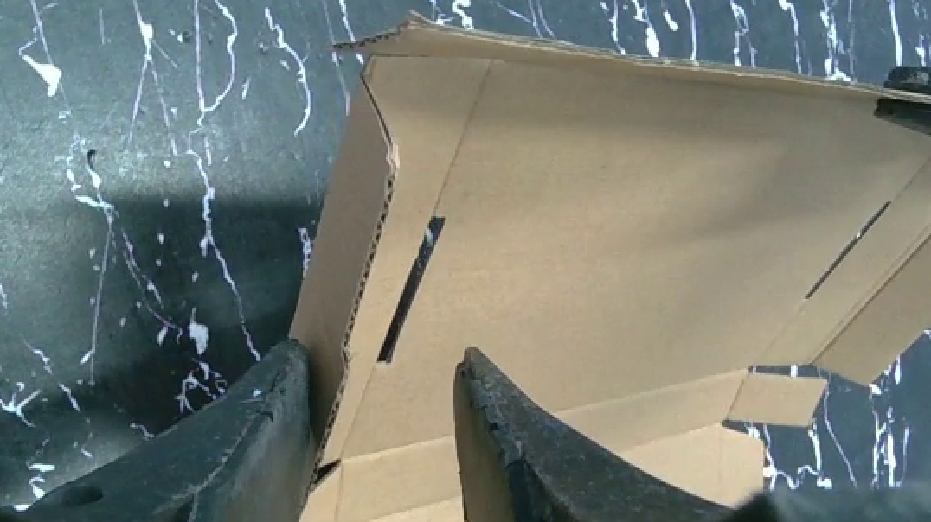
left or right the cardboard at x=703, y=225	right
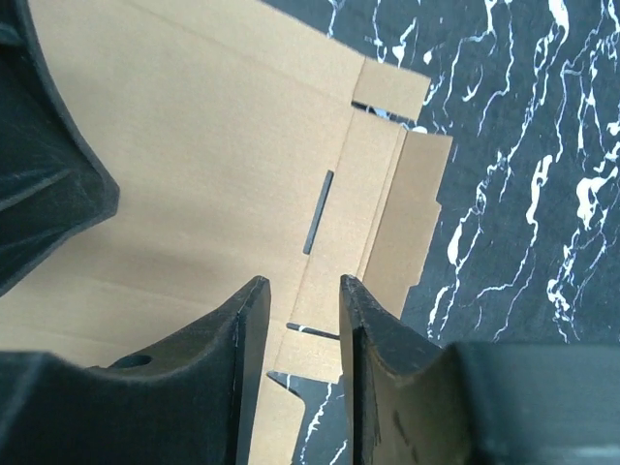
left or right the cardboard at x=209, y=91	left
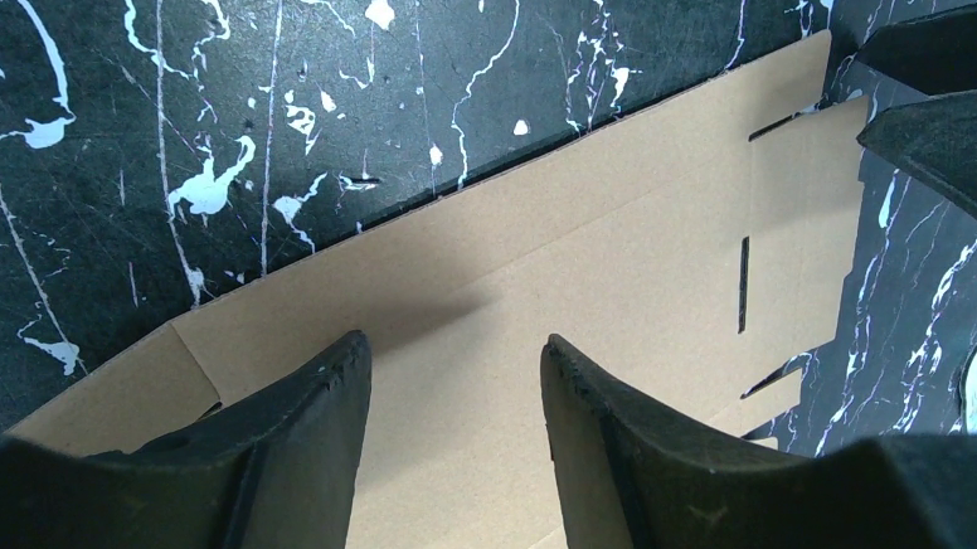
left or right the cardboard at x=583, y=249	right
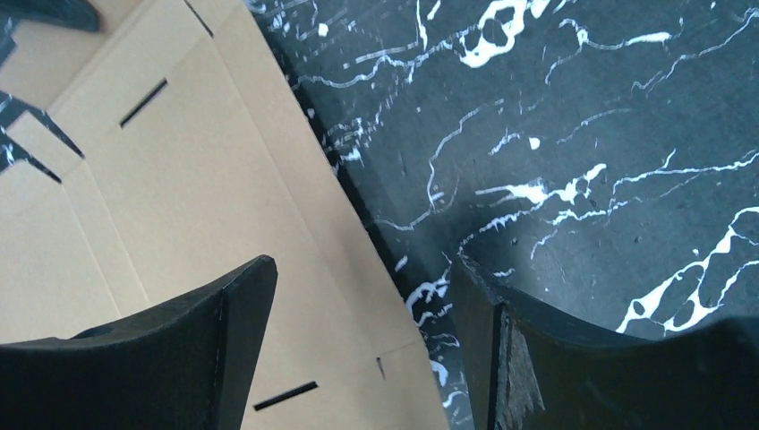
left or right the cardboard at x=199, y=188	left
